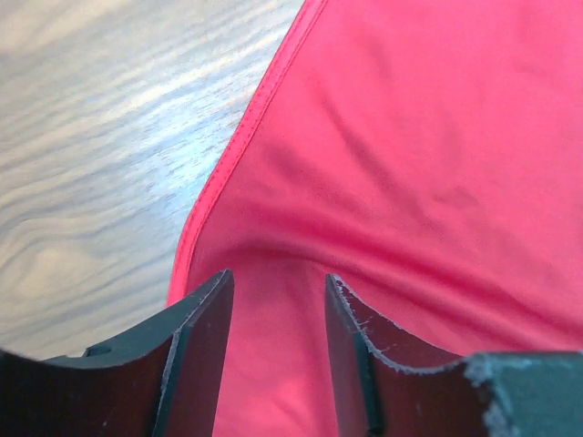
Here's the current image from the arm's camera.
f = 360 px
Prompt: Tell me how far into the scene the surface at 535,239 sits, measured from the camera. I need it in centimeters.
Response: 17.9 centimeters.

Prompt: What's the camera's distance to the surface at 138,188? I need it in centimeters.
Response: 16.9 centimeters.

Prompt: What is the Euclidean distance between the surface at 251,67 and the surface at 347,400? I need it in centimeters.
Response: 13.7 centimeters.

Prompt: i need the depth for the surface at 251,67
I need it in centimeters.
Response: 15.7 centimeters.

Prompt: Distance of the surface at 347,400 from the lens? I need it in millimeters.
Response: 86 millimeters.

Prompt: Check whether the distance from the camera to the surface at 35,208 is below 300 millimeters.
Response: Yes.

